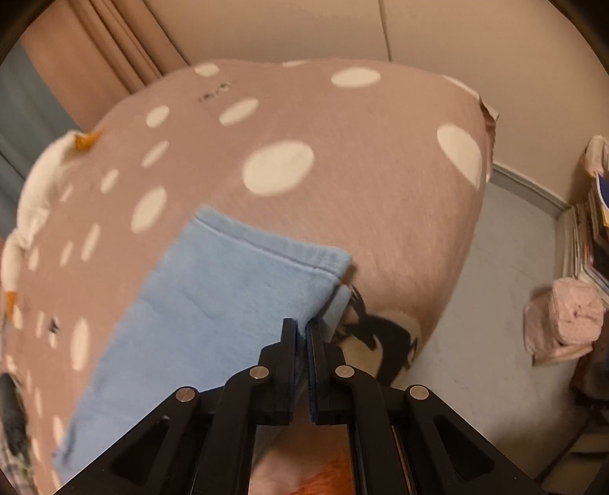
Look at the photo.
Please tell me the depth of the point at x=427, y=265 as seen from the camera. (Unit: cm) Roughly is fine.
Answer: 14 centimetres
Please tell me the depth of the point at x=258, y=243 as seen from the camera. (Unit: cm) Roughly is fine.
Answer: 17 centimetres
Please tell me the depth of the point at x=408, y=286 as seen from the camera. (Unit: cm) Roughly is fine.
Answer: 14 centimetres
Please tell me the depth of the point at x=185, y=308 as seen from the camera. (Unit: cm) Roughly is fine.
Answer: 16 centimetres
Please tell me the depth of the point at x=482, y=279 as seen from the camera. (Unit: cm) Roughly is fine.
Answer: 56 centimetres
Please tell me the depth of the point at x=128, y=327 as seen from the camera. (Unit: cm) Roughly is fine.
Answer: 17 centimetres
